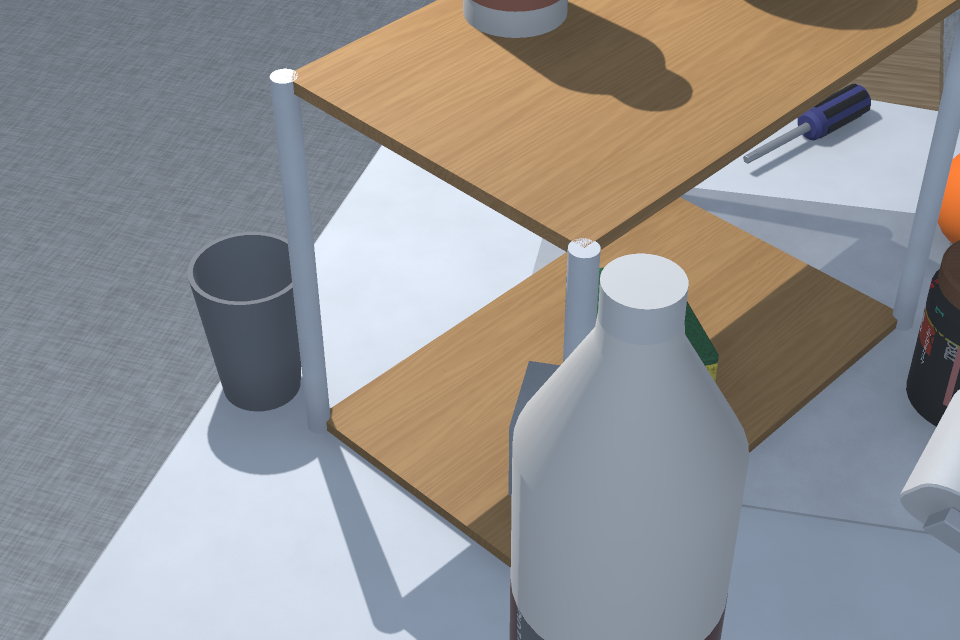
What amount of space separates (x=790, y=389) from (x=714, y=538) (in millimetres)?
377

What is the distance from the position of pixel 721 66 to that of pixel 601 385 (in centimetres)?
28.0

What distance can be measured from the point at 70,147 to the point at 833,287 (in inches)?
80.95

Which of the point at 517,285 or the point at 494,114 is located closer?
the point at 494,114

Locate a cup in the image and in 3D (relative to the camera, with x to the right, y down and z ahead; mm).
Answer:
(249,328), at (-131, 5, 862)

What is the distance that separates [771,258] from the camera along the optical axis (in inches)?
39.79

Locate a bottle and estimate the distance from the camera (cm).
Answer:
[627,477], 53.1 cm

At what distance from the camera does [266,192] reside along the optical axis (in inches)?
104.94

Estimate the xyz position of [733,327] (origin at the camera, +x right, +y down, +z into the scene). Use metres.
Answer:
(0.160, 0.005, 0.958)

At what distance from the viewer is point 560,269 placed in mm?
1003

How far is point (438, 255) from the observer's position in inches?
40.54

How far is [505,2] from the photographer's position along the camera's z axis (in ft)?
2.50

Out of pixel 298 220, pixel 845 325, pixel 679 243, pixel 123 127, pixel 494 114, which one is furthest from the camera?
pixel 123 127

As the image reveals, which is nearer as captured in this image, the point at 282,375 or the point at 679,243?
the point at 282,375

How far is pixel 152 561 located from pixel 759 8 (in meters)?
0.44

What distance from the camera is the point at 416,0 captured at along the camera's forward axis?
3.18 meters

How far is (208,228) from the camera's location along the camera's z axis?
8.488ft

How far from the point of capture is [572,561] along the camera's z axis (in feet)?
1.82

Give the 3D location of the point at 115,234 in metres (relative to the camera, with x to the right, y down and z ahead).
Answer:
(-0.617, -0.145, 2.576)
